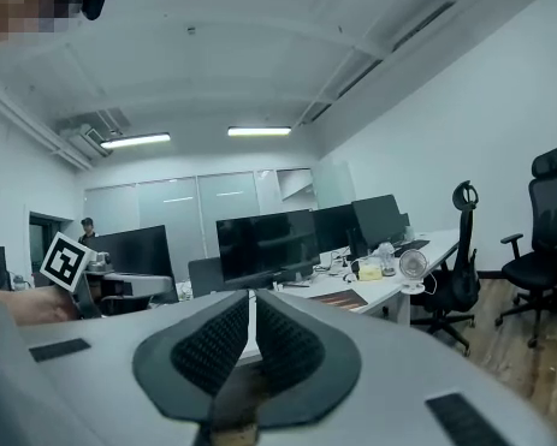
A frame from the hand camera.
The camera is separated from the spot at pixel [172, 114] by 286 centimetres.
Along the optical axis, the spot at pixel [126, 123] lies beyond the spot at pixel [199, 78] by 40 centimetres.
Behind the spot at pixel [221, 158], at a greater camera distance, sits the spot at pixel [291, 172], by 61 centimetres.
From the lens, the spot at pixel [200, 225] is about 317 centimetres away.
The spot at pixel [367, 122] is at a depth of 281 centimetres.
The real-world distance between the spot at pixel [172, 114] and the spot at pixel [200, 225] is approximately 234 centimetres.
